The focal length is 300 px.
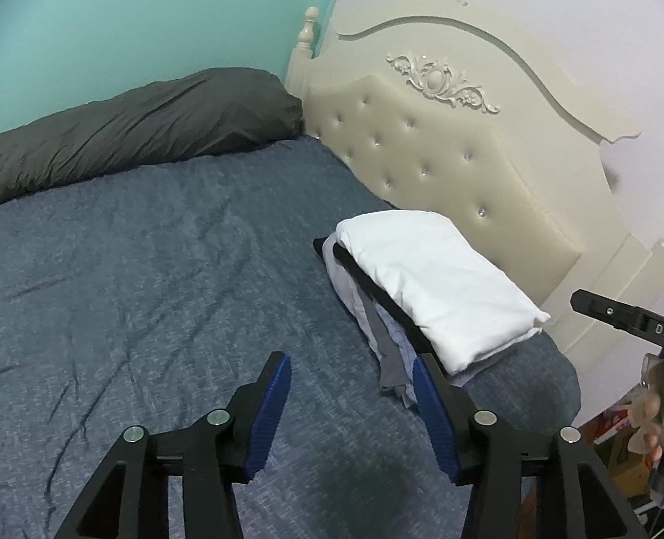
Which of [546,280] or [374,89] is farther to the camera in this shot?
[374,89]

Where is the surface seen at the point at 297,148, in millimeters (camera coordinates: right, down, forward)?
(-120, -408, 971)

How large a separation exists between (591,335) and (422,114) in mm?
670

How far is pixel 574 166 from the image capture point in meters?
0.44

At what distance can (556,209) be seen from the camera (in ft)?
1.62

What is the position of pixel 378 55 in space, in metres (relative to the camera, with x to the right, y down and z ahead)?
(0.122, -0.631, 0.724)

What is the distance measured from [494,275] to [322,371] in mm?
314

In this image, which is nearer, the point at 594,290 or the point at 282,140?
the point at 594,290

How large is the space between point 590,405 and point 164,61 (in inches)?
67.02

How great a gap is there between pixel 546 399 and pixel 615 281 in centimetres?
28.0

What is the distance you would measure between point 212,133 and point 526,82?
0.84 meters

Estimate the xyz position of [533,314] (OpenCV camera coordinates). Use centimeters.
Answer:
(30.2, 6.6, 38.2)

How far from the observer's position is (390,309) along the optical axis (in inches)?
15.69

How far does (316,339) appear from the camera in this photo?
494 mm

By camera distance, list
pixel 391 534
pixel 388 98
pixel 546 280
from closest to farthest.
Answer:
pixel 391 534 → pixel 546 280 → pixel 388 98

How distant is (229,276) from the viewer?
558 millimetres

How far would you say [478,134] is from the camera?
584 millimetres

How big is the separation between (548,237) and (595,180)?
6.55 inches

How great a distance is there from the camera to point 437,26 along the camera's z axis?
21.78 inches

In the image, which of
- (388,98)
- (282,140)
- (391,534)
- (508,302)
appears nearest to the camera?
(391,534)

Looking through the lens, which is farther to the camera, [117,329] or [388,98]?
[388,98]

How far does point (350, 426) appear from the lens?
390 mm

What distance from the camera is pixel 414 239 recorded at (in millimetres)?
476
